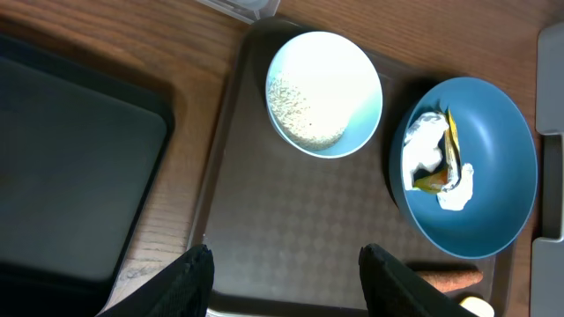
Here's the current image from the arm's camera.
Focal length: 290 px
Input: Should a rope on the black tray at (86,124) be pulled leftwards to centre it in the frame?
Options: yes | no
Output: no
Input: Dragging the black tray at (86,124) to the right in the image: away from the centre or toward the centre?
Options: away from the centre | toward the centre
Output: toward the centre
